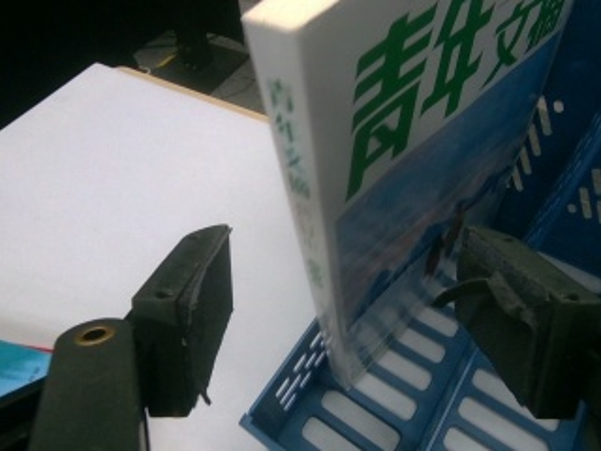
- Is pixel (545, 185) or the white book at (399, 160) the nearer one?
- the white book at (399, 160)
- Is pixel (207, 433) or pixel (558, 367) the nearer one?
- pixel (558, 367)
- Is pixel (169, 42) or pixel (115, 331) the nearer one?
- pixel (115, 331)
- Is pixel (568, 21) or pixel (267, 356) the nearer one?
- pixel (568, 21)
